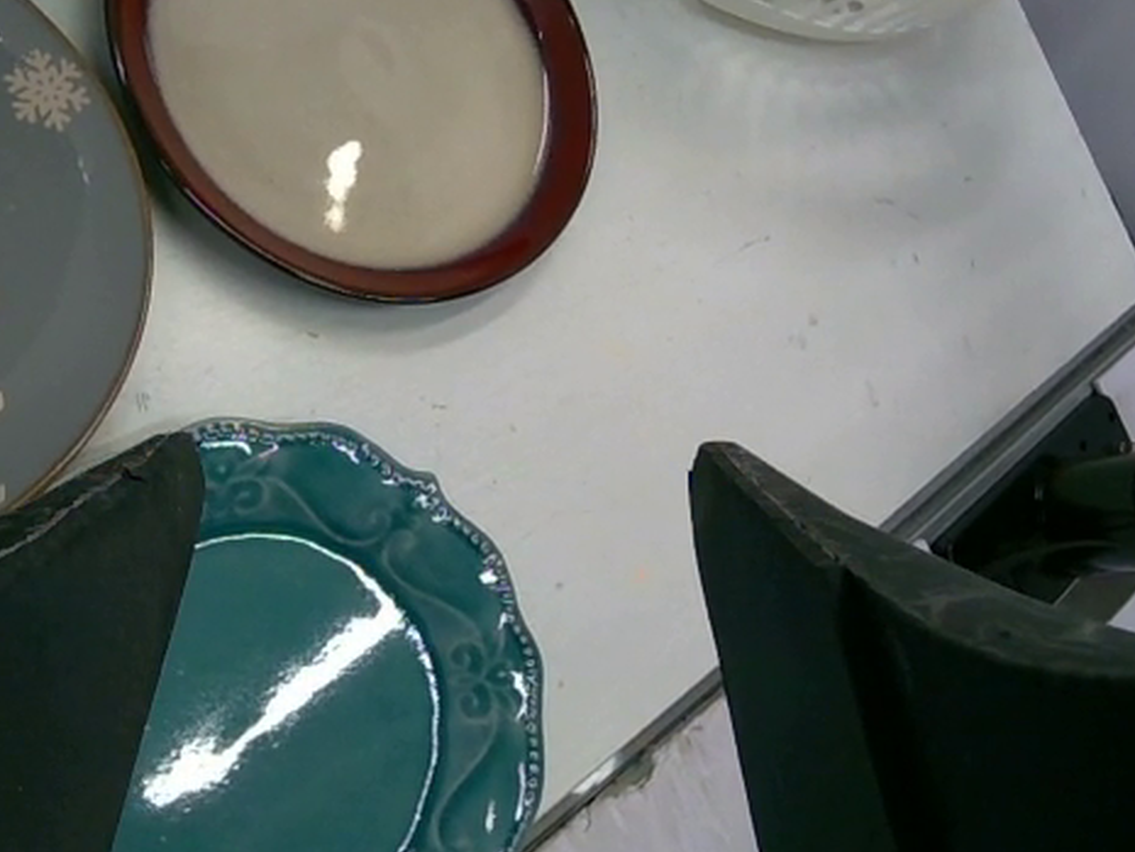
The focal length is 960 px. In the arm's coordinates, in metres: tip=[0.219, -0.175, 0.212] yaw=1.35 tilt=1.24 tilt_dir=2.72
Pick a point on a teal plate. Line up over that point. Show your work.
Teal plate: pixel (338, 770)
Spot straight below the gripper: (163, 556)
Error right in the image ≈ 0.063 m
Error up in the image ≈ -0.069 m
Image right, in the arm's axes = (cos(yaw), sin(yaw)) = (cos(1.35), sin(1.35)) = (0.219, 0.976)
Image up, in the arm's axes = (-sin(yaw), cos(yaw)) = (-0.976, 0.219)
Move = error right × image right + error up × image up = 0.063 × (0.219, 0.976) + (-0.069) × (-0.976, 0.219) = (0.081, 0.046) m
New position = tip + move = (0.219, -0.175) + (0.081, 0.046) = (0.300, -0.129) m
Length of the move = √(0.081² + 0.046²) = 0.093 m
Lined up already (within 0.02 m)? 0.093 ≥ 0.02, so no
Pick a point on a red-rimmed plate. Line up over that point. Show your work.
Red-rimmed plate: pixel (408, 74)
Spot straight below the gripper: (163, 556)
Error right in the image ≈ 0.078 m
Error up in the image ≈ 0.199 m
Image right, in the arm's axes = (cos(yaw), sin(yaw)) = (cos(1.35), sin(1.35)) = (0.219, 0.976)
Image up, in the arm's axes = (-sin(yaw), cos(yaw)) = (-0.976, 0.219)
Move = error right × image right + error up × image up = 0.078 × (0.219, 0.976) + 0.199 × (-0.976, 0.219) = (-0.177, 0.120) m
New position = tip + move = (0.219, -0.175) + (-0.177, 0.120) = (0.042, -0.055) m
Length of the move = √((-0.177)² + 0.120²) = 0.214 m
Lined up already (within 0.02 m)? 0.214 ≥ 0.02, so no
